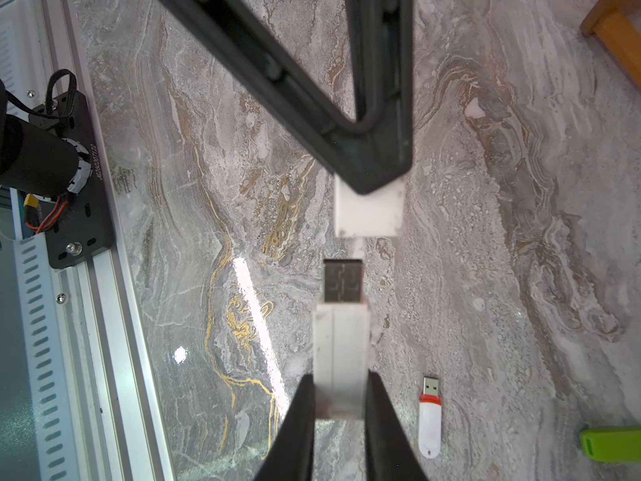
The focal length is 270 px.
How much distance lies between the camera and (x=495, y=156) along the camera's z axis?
247 mm

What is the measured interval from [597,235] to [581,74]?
0.15 metres

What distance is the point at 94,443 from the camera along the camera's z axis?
27.5 cm

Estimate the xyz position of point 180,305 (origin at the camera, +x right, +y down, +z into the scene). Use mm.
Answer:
(-140, 61, 282)

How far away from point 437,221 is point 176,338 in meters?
0.28

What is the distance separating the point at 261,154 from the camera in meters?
0.29

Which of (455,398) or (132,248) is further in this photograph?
(132,248)

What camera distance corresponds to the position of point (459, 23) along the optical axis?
27.6 cm

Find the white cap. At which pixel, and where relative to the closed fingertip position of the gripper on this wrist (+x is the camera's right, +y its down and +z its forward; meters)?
(367, 212), offset (0.005, -0.056, -0.028)

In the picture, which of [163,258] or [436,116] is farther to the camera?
[163,258]

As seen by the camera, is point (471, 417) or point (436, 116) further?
point (436, 116)

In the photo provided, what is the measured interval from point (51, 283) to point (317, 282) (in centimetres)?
29.4

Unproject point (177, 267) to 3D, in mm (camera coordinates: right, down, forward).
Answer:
(-147, 26, 290)

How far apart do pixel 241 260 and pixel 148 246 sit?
0.352 feet

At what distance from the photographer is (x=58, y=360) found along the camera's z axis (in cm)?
29.6

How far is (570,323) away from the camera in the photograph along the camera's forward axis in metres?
0.21

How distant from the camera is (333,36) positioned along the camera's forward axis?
301 millimetres

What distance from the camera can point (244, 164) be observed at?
0.970 feet
